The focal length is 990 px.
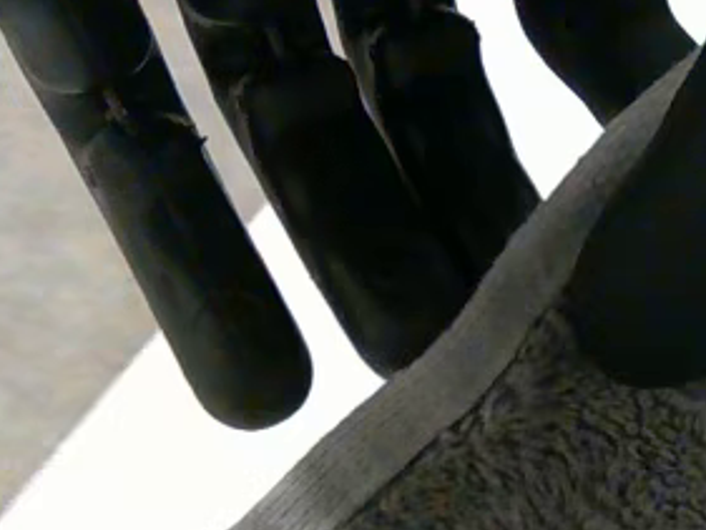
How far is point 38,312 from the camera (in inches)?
24.56

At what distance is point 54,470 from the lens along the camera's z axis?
2.028ft

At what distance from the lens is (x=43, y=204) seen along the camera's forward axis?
615 millimetres

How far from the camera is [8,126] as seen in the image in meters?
0.603

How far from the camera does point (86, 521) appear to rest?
540mm

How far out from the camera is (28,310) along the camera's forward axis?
62.2cm
